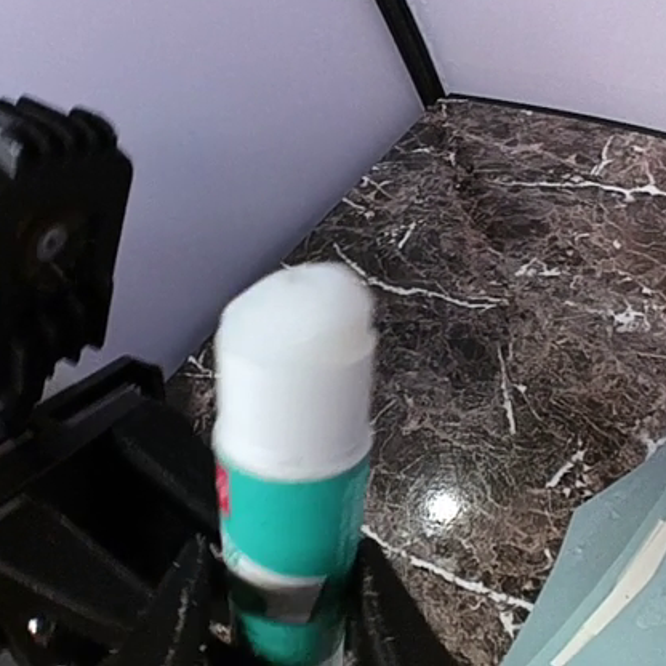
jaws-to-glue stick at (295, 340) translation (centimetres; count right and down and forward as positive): (0, -5, -1)
